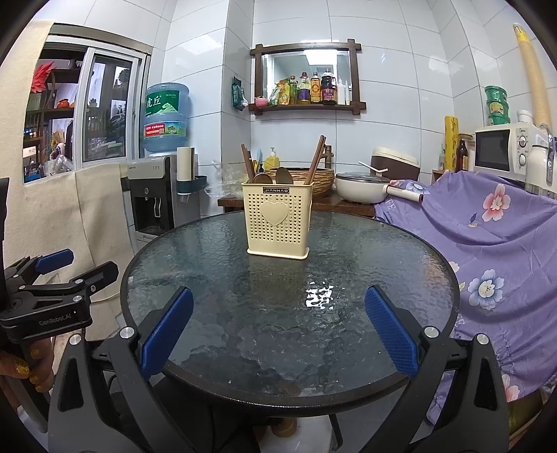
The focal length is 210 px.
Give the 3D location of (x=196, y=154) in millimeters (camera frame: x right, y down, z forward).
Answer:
(-474, -415, 1132)

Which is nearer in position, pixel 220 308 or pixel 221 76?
pixel 220 308

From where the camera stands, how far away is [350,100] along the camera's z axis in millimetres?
1143

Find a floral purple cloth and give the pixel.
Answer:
(487, 223)

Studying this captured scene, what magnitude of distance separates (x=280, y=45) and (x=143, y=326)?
1687 mm

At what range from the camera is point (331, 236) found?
0.586m

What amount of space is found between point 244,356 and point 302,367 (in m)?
0.068

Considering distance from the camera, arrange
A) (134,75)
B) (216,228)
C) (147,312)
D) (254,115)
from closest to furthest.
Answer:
1. (147,312)
2. (216,228)
3. (134,75)
4. (254,115)

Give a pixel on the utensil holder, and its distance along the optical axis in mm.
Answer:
(277, 220), 438 mm

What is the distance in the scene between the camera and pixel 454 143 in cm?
88.5

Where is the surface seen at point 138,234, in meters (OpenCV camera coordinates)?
(-0.820, 0.051, 1.069)

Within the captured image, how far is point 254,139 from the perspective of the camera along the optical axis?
1424 mm

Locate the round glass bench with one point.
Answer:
[265,314]

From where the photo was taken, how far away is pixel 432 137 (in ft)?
3.509

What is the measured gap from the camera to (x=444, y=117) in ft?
3.257

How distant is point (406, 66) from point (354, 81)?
0.431 m

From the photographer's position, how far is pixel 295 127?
1.326 meters

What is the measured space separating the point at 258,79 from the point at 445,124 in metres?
1.290

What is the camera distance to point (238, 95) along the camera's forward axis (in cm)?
109.3

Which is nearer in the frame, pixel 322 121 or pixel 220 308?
pixel 220 308
